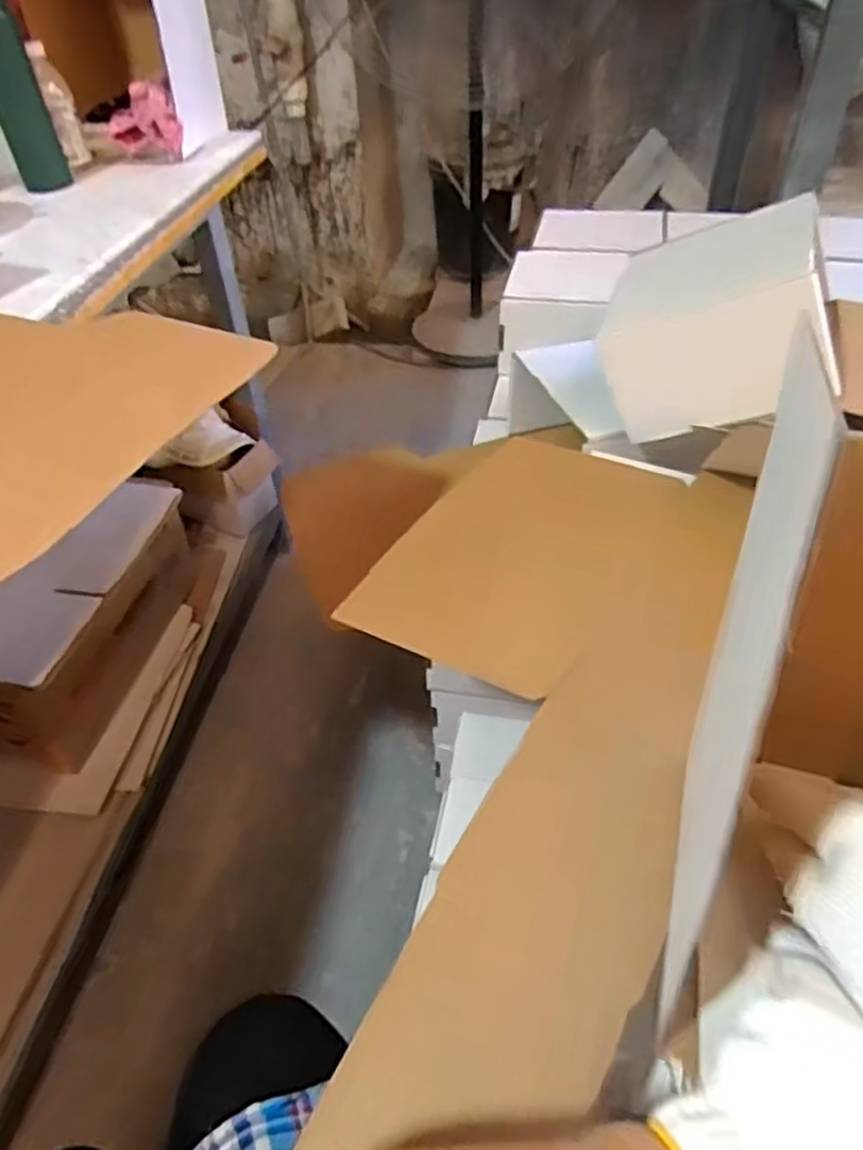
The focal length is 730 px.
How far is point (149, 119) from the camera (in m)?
1.00
